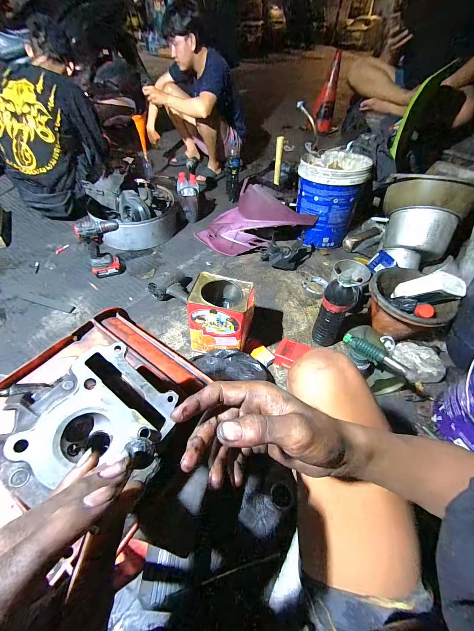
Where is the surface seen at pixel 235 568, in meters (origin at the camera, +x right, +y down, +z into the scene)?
(-0.004, 0.526, 0.517)

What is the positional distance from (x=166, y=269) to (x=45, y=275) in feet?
1.69

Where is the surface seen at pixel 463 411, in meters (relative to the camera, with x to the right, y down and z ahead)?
(0.547, 0.232, 0.603)

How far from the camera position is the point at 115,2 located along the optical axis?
149.3 centimetres

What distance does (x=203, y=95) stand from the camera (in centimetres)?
134.3

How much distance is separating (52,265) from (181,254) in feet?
1.89

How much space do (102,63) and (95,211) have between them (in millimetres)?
996

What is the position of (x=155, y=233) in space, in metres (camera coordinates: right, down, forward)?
(-0.408, -0.412, 1.251)

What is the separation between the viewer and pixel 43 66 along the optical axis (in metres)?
1.08

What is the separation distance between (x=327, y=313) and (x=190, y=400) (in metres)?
0.64

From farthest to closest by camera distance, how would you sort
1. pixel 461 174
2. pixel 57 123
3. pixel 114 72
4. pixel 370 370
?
1. pixel 114 72
2. pixel 57 123
3. pixel 461 174
4. pixel 370 370

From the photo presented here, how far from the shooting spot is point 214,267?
118.7cm

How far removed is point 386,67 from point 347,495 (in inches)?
77.39

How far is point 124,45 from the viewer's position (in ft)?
5.24

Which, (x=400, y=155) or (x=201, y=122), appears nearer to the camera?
(x=400, y=155)

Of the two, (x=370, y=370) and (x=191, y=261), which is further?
(x=191, y=261)

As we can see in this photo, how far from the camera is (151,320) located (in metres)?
0.93

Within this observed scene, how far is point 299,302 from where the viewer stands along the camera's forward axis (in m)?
1.02

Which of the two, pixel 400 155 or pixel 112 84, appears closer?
pixel 400 155

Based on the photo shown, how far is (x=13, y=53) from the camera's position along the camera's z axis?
133.6 centimetres

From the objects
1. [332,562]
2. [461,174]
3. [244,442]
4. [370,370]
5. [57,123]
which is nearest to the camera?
[244,442]

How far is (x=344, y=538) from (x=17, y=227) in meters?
1.66

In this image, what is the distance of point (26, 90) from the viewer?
1.03 m
